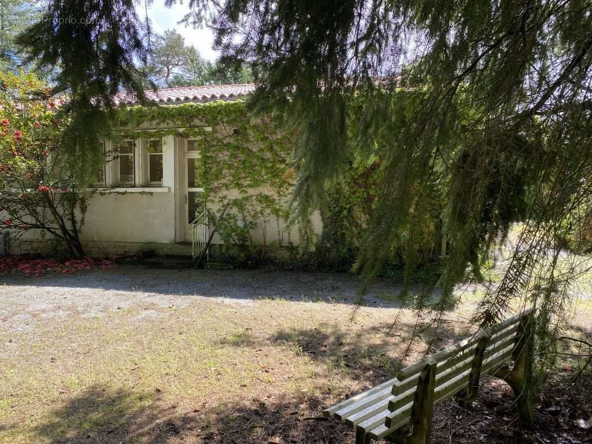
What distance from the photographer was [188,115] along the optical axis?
10086 millimetres

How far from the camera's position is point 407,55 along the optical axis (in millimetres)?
3578

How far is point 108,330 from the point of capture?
527cm

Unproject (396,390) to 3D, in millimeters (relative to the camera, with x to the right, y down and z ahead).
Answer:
(511, 859, 2203)

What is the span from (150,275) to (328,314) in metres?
4.47

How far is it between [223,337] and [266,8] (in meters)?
3.47

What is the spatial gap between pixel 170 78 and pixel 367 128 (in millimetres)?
28582

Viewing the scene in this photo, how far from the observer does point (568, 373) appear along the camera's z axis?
4047 mm

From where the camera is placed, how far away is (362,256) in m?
2.25

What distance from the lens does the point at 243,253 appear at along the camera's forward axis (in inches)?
379

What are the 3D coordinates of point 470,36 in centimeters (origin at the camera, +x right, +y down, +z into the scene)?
(116, -124, 288)

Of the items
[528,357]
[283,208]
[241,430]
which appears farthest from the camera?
[283,208]

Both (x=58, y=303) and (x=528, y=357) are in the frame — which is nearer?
(x=528, y=357)

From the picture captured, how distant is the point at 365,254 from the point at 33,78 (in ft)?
31.3

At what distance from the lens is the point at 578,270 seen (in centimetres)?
225

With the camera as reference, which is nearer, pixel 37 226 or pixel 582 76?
pixel 582 76

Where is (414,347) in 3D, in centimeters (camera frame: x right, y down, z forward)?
(129, 137, 470)

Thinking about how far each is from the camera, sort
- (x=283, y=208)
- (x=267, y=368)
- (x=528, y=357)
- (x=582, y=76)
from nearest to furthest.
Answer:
(x=582, y=76) < (x=528, y=357) < (x=267, y=368) < (x=283, y=208)

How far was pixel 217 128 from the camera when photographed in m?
10.3

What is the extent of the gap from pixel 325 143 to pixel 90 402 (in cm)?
287

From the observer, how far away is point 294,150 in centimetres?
392

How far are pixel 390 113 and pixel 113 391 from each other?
350 centimetres

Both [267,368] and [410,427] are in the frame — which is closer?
[410,427]
